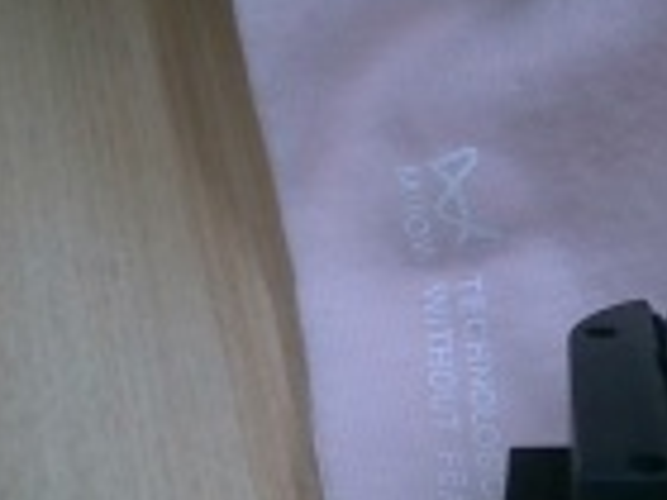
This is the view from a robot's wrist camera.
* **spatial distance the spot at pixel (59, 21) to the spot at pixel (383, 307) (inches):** 3
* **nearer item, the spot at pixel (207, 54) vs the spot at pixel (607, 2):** spot at pixel (607, 2)
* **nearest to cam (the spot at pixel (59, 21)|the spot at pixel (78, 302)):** spot at pixel (78, 302)
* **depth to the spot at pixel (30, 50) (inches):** 6
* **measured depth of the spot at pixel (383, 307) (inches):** 4
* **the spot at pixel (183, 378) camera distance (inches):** 5
